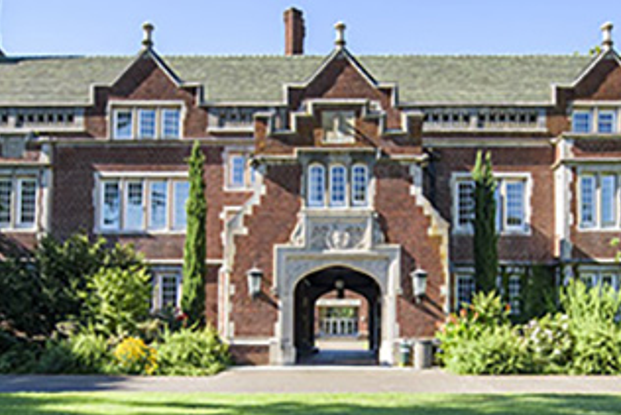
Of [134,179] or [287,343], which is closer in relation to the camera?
[287,343]

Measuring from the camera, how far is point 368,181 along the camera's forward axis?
2528 centimetres

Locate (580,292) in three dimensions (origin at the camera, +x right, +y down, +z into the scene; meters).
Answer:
(7.92, 2.47, 22.58)

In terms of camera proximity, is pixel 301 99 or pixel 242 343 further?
pixel 301 99

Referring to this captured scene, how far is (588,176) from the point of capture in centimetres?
2807

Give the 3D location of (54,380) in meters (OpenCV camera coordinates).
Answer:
(-5.88, 3.97, 17.96)

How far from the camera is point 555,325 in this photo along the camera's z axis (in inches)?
826

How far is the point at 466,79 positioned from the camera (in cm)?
3225

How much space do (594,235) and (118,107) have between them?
18157 millimetres

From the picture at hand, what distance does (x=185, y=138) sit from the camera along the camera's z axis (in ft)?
97.8

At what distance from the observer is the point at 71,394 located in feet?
46.1

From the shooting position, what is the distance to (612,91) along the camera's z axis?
2919cm

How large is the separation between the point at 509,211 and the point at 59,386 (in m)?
18.1

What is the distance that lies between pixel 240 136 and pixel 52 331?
10.1m

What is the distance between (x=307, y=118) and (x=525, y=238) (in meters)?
9.39

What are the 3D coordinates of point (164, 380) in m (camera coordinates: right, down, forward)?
(-3.37, 3.99, 17.96)

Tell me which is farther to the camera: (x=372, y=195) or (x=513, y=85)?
(x=513, y=85)

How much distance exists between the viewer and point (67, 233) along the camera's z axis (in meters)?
29.1

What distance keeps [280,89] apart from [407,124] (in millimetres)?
7929

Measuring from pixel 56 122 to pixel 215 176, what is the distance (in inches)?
250

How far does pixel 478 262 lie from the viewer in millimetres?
26296
